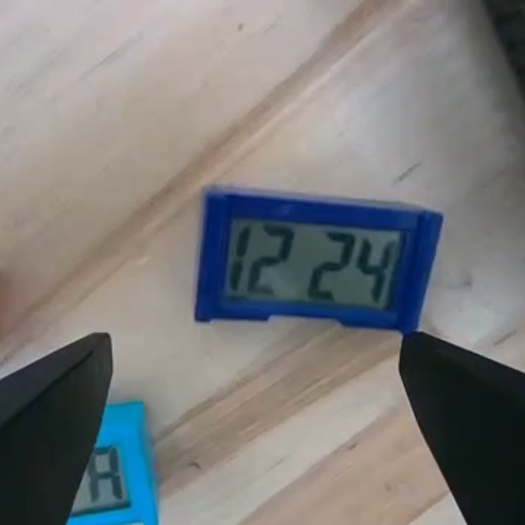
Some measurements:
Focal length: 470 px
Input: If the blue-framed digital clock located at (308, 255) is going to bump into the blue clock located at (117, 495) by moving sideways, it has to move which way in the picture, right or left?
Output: Left.
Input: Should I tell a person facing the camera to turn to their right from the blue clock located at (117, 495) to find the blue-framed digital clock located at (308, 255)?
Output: No.
